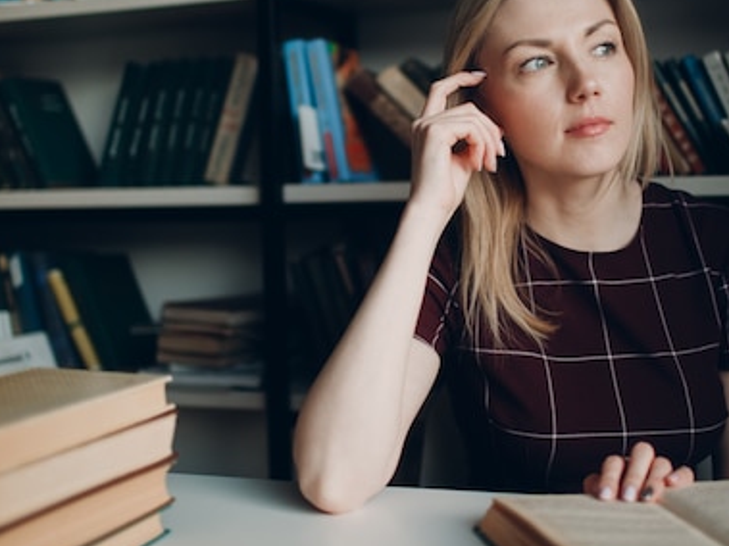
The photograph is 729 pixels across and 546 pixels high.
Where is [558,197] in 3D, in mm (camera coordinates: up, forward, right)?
(116, 1343, 297)

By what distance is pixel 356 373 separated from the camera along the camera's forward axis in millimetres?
1056

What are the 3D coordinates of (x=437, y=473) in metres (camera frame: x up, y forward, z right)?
(-0.28, 1.27, 0.10)

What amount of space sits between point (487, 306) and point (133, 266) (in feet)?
4.27

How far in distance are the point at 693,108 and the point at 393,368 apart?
82 centimetres

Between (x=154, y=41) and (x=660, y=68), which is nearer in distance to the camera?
(x=660, y=68)

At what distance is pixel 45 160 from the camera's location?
2.07 meters

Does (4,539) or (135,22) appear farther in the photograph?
(135,22)

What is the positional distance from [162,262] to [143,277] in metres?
0.07

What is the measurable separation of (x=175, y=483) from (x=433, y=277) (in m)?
0.45

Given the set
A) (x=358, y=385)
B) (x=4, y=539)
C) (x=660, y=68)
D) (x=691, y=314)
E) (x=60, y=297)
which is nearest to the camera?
(x=4, y=539)

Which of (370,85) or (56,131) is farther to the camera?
(56,131)

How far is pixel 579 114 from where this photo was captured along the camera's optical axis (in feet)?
3.97

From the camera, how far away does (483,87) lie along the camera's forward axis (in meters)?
1.33

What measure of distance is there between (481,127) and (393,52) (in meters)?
0.88

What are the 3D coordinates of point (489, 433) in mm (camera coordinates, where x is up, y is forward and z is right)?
(-226, 1256, 176)

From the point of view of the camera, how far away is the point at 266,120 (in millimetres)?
1763

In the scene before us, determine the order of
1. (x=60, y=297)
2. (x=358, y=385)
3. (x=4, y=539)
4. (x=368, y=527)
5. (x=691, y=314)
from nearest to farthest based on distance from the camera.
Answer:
(x=4, y=539), (x=368, y=527), (x=358, y=385), (x=691, y=314), (x=60, y=297)

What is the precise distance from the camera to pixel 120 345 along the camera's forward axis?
2087 millimetres

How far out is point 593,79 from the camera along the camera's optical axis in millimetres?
1208

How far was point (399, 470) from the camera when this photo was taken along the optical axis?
180cm

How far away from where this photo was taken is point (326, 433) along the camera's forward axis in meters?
1.01

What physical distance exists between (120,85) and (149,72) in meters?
0.22
